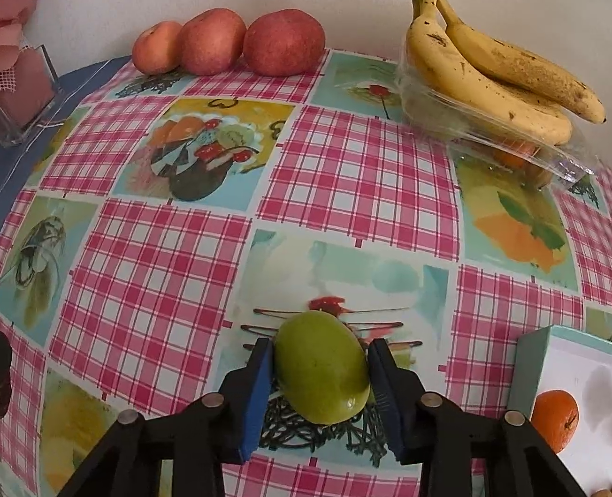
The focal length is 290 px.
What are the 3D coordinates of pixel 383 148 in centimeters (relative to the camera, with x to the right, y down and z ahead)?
(5.6, -7.4, 19.7)

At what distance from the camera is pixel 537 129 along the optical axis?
146 mm

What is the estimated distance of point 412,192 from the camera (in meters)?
0.176

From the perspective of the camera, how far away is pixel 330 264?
0.512 ft

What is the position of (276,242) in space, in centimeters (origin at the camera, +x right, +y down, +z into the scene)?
(-1.6, -0.3, 16.1)

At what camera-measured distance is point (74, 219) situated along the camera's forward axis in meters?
0.173

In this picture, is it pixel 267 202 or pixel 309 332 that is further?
pixel 267 202

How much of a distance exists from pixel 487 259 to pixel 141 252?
217 mm

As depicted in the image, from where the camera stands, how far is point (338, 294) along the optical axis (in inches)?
5.90

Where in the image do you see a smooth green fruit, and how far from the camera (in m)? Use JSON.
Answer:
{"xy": [319, 377], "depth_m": 0.101}

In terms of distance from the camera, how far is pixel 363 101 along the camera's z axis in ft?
0.757

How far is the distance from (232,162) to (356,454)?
192 millimetres

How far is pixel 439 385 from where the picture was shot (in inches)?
5.06

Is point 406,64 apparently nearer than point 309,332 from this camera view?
No

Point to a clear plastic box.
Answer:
[569,162]

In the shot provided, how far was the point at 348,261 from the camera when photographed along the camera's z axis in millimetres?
157

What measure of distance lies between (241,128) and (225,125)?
14 millimetres

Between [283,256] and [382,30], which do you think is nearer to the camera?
[283,256]

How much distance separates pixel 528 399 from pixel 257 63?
0.323m
